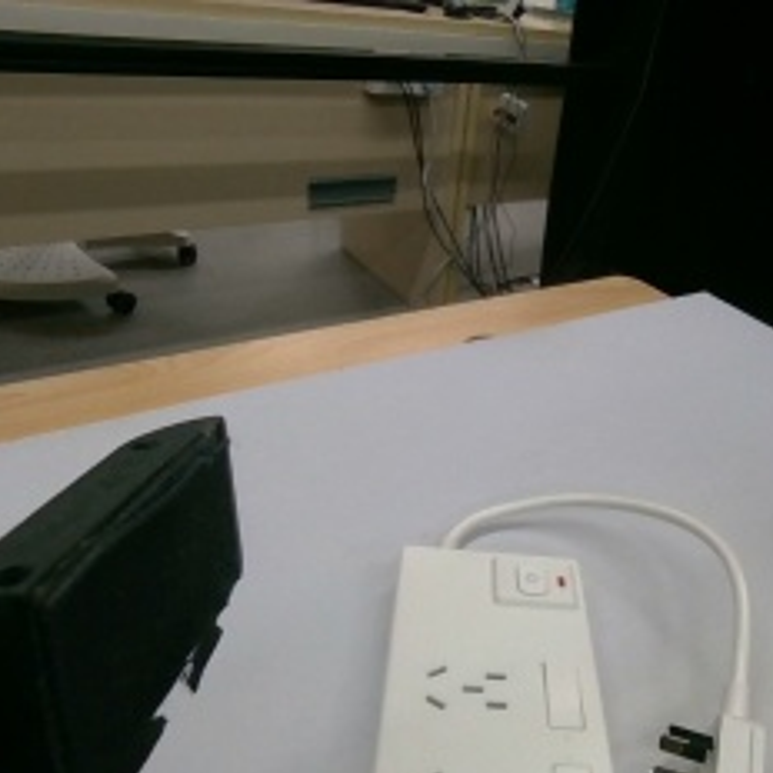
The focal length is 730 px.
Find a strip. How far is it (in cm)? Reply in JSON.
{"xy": [494, 684], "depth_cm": 28.1}
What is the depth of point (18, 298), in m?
1.579
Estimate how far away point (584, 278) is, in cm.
158.6
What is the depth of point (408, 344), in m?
0.584
